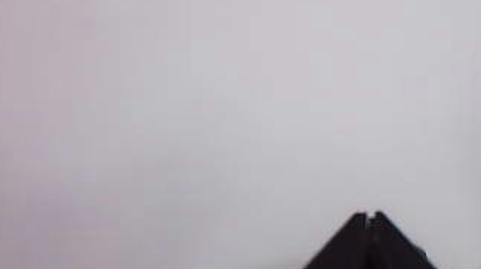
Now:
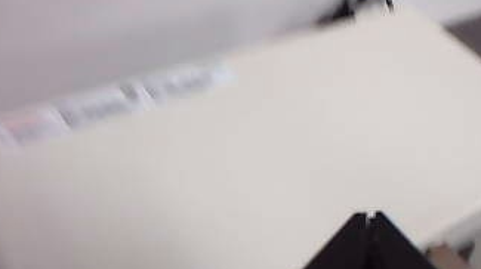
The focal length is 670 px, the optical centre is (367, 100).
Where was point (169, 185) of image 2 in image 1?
out of view
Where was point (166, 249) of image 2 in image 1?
out of view
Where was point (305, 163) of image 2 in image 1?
out of view
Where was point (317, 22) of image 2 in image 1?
out of view
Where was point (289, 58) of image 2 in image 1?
out of view
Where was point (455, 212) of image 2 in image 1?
out of view
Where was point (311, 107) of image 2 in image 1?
out of view
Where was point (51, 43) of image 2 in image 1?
out of view
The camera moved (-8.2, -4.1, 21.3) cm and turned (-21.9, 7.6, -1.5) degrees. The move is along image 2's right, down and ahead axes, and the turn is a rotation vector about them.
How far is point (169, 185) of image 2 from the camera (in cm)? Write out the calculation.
In image 1: out of view, so can't triangulate
Depth by eye ≈ 38.5 cm
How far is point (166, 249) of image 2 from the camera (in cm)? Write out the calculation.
In image 1: out of view, so can't triangulate
Depth by eye ≈ 35.2 cm
